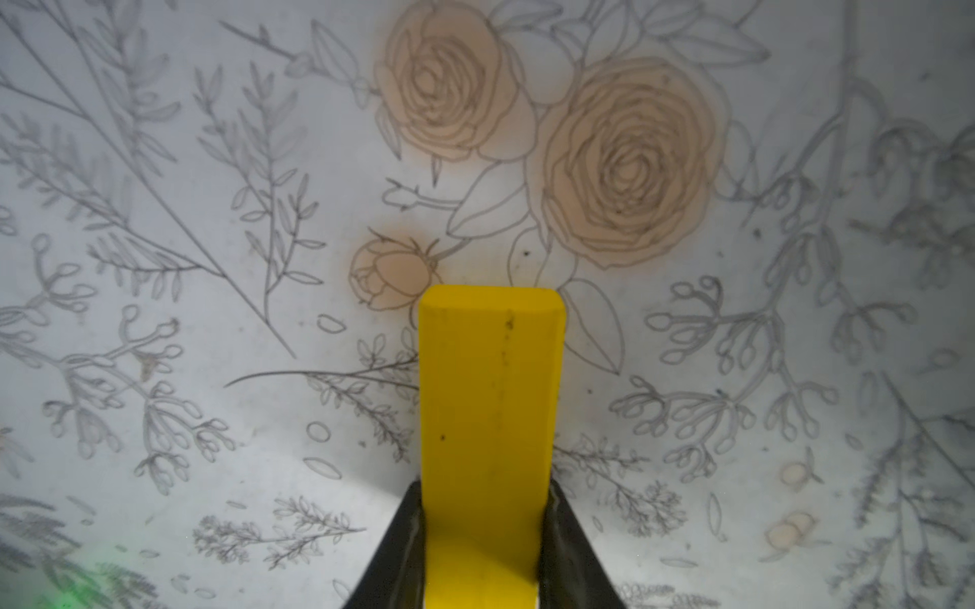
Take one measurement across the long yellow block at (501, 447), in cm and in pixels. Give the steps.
Actual size ≈ 2.9 cm
Edges: (421, 447), (551, 447)
Size in the image = 551 - 421 = 130 px
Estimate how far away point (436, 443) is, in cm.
7.5
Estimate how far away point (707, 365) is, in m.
0.084
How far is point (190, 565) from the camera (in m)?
0.110
